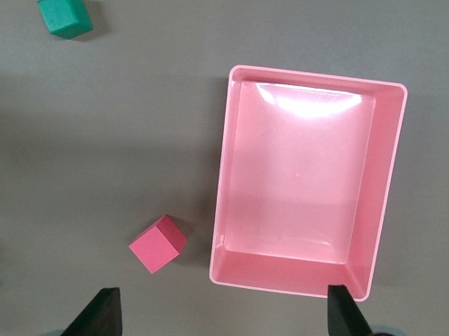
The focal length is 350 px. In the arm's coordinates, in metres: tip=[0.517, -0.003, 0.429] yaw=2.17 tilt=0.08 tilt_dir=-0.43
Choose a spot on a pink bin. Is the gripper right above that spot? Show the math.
Pink bin: at (386, 173)
Where the gripper would land: (256, 159)
Offset right in the picture: about 0.186 m
Offset up in the picture: about -0.008 m
Picture right, in the arm's axes = (cos(yaw), sin(yaw)) = (cos(2.17), sin(2.17)) = (-0.564, 0.826)
Picture up, in the arm's axes = (-sin(yaw), cos(yaw)) = (-0.826, -0.564)
Move = offset right * picture right + offset up * picture up = 0.186 * (-0.564, 0.826) + (-0.008) * (-0.826, -0.564) = (-0.098, 0.158) m
Goal = tip + move = (0.517, -0.003) + (-0.098, 0.158) = (0.419, 0.155) m
Distance to move = sqrt((-0.098)^2 + 0.158^2) = 0.186 m
Lined up (within 0.02 m)? 0.186 >= 0.02, so no
